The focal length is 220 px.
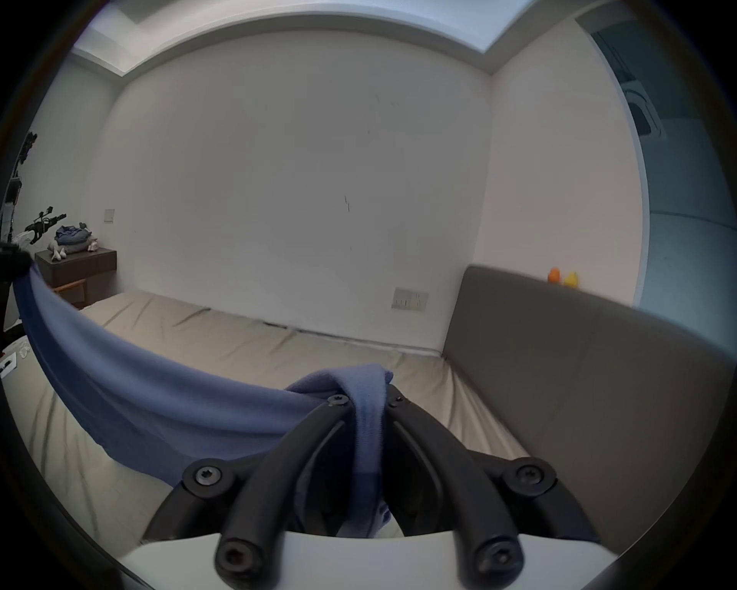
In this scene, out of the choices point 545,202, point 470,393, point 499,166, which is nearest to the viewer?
point 545,202

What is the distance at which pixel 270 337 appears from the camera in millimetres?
951

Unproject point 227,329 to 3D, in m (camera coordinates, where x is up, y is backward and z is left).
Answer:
(-0.163, -0.886, 0.669)

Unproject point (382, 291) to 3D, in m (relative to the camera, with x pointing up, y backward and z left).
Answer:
(0.020, -1.055, -0.069)

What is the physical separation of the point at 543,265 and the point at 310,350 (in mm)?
990

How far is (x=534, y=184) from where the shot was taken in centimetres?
62.2

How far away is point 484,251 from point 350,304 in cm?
70.2

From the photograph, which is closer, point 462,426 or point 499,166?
point 462,426

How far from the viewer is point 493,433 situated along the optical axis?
56.2 centimetres

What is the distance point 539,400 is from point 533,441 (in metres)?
0.12

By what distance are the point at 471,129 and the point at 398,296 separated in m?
1.06

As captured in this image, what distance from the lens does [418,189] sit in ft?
3.17

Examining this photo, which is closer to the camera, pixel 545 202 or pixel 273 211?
pixel 545 202

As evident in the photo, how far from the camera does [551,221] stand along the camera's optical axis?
1.802ft

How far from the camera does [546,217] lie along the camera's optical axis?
0.57 m

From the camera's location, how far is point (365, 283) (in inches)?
40.80

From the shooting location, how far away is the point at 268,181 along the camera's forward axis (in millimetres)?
874

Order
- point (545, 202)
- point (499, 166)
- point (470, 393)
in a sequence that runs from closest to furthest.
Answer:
point (545, 202) < point (470, 393) < point (499, 166)

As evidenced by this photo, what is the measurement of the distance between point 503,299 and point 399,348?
1.982 feet

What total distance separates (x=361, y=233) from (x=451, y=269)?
496 millimetres

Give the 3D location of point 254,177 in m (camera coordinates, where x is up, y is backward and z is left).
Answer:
(0.567, -0.859, 0.549)

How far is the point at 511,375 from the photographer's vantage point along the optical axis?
0.58 metres

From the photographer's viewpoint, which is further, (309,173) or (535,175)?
(309,173)
